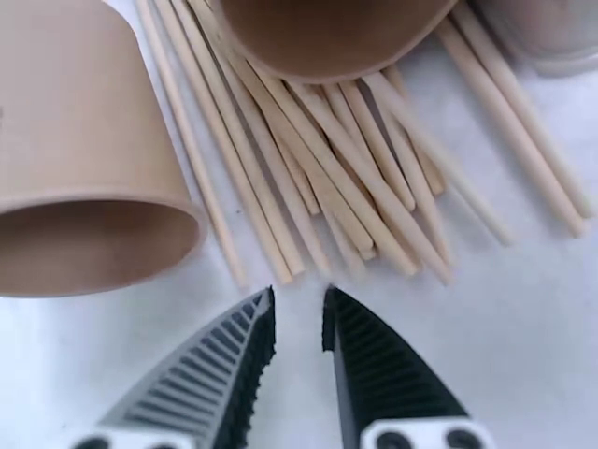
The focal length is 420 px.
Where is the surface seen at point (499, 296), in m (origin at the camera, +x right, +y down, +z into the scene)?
(0.062, 0.022, 0.131)

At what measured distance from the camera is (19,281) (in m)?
0.13

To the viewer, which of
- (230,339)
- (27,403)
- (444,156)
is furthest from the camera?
(27,403)

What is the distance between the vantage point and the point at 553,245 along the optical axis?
0.420 feet

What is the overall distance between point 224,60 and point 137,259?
0.277 feet

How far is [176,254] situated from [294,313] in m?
0.05

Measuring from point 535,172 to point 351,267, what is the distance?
6.4cm

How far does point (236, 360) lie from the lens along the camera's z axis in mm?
99

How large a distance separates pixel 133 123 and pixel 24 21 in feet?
0.12

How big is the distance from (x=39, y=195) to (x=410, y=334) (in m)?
0.11

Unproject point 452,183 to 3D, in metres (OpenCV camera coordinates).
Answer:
(0.049, -0.013, 0.135)

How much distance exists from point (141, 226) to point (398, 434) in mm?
113

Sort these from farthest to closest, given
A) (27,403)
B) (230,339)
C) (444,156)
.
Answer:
(27,403), (444,156), (230,339)

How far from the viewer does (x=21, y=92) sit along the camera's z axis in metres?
0.10

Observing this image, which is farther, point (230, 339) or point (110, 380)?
point (110, 380)

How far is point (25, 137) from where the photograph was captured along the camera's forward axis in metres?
0.10

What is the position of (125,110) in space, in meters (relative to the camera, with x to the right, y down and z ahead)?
(-0.046, -0.030, 0.113)

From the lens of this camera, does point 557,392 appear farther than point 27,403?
No

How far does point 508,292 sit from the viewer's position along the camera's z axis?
0.13 metres

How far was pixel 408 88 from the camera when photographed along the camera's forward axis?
146mm

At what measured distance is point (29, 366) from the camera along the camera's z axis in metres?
0.18

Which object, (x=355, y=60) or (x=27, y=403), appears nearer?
(x=355, y=60)

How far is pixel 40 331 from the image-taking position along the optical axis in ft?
0.60
